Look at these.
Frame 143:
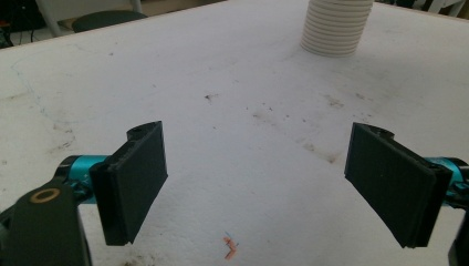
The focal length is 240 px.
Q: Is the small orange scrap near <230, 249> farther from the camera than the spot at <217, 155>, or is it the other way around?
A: The spot at <217, 155>.
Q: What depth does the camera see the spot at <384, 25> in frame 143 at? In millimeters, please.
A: 413 mm.
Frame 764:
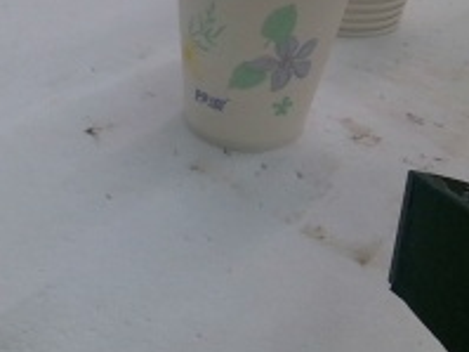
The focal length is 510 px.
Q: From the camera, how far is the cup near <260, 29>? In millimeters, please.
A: 184 mm.
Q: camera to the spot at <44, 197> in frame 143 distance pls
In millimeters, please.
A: 63 mm.
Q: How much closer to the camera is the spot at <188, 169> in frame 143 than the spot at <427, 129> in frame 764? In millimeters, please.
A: 91 mm.
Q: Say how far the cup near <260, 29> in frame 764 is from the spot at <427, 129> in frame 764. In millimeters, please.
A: 105 mm.
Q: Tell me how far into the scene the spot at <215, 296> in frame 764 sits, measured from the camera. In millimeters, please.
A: 156 mm.
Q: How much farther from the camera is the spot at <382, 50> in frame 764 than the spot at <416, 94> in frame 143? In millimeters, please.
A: 73 mm.
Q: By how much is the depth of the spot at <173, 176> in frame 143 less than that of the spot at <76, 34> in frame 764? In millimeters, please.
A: 143 mm.
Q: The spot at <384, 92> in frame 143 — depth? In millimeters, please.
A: 242 mm.
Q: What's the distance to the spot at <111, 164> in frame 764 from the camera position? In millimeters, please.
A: 202 mm.
